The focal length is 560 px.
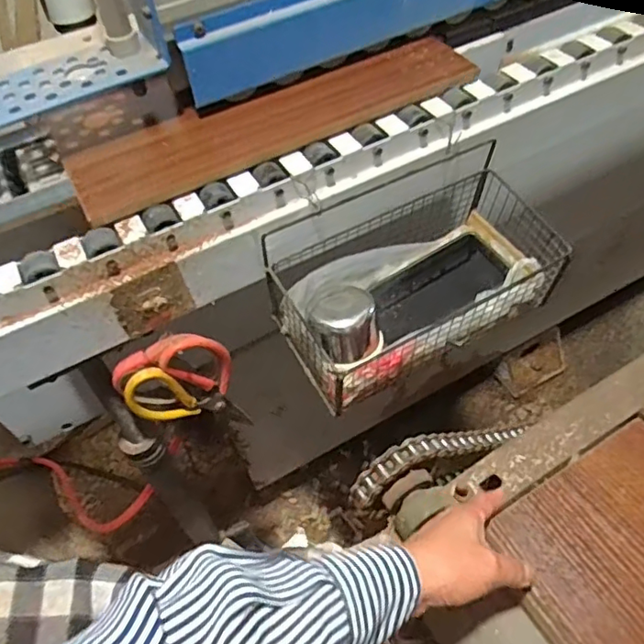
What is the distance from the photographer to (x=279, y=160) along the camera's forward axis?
0.491m

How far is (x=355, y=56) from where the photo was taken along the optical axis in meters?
0.554

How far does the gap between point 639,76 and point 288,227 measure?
0.458 metres

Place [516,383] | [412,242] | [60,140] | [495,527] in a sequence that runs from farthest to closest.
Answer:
[516,383]
[412,242]
[60,140]
[495,527]

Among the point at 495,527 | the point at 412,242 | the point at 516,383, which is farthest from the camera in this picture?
the point at 516,383

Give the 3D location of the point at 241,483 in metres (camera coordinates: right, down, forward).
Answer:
(-0.177, 0.356, 1.242)

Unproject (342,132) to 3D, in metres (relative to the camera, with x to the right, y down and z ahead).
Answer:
(0.019, -0.172, 0.511)

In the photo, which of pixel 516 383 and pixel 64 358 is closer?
pixel 64 358

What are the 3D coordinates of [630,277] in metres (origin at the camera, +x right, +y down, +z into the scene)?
(0.758, -0.109, 1.386)

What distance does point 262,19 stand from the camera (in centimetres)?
49.5

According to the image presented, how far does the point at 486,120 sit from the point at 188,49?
0.941ft

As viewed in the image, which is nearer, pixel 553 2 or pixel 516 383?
pixel 553 2

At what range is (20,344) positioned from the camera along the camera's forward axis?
44.8 centimetres

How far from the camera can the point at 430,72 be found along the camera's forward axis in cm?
53.9

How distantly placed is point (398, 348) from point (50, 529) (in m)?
1.152

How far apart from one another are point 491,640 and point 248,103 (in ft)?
1.690

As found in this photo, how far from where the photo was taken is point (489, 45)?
628 mm

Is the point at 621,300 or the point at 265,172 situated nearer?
the point at 265,172

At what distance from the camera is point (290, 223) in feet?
1.658

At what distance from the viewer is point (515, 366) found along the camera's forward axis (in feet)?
4.271

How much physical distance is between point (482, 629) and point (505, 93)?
0.485m

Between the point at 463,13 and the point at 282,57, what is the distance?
0.203 metres

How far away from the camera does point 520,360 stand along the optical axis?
131.6 centimetres
